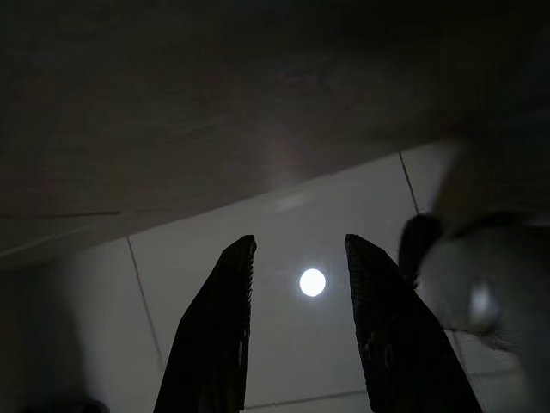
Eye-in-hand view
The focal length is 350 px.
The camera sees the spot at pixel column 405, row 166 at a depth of 0.60 metres.
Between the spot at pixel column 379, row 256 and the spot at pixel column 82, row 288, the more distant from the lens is the spot at pixel column 82, row 288.
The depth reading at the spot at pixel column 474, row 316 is 0.22 metres.
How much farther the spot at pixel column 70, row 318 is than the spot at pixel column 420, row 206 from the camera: 0.26 metres.
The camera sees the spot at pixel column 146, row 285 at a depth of 0.78 metres.
